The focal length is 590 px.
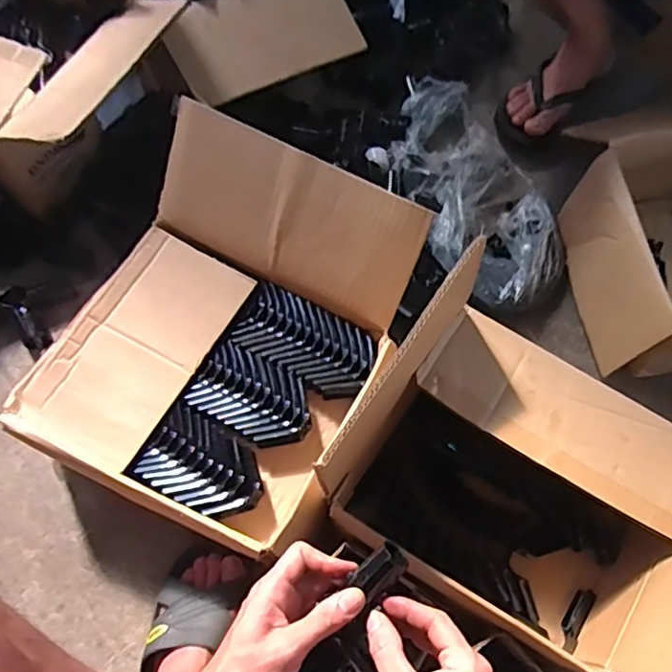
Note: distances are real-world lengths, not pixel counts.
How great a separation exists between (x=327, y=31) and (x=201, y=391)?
56.0 centimetres

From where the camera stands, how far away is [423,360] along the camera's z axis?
599mm

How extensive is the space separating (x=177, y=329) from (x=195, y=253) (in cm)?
9.5

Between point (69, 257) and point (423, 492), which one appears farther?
point (69, 257)

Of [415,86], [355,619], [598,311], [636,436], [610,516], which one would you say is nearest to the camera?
[355,619]

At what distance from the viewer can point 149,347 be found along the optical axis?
2.218 ft

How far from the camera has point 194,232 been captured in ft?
2.401

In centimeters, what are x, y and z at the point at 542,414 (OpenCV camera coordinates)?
(21.5, 8.3, 58.9)

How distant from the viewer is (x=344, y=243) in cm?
66.5

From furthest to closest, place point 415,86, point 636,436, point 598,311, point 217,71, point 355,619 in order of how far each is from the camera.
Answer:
point 415,86 > point 217,71 > point 598,311 > point 636,436 > point 355,619

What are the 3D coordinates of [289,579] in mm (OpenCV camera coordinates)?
(-34, 182, 420)

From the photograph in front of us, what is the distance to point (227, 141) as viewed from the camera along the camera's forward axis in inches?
26.98

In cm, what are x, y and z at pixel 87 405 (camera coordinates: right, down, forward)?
(-26.0, 7.9, 65.3)

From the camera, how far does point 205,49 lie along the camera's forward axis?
2.843 feet

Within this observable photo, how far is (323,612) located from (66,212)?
2.332 ft

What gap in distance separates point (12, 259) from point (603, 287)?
0.791 meters

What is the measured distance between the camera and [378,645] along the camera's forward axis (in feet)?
1.262

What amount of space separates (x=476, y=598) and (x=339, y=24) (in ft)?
2.604

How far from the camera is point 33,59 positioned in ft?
2.660

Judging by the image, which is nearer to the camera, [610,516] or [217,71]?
[610,516]

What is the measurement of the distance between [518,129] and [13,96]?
26.53 inches

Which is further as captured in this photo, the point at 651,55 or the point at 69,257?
the point at 651,55

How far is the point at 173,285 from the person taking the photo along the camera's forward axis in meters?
0.708
